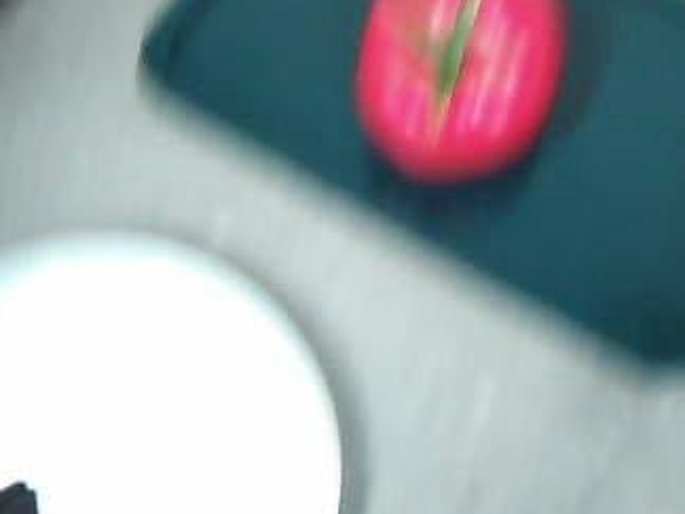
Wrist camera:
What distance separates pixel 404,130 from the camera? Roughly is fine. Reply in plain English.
I'd say 33 cm.
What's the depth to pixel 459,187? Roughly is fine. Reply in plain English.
Roughly 39 cm from the viewpoint.
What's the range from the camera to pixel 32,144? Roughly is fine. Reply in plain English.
It's about 41 cm away.
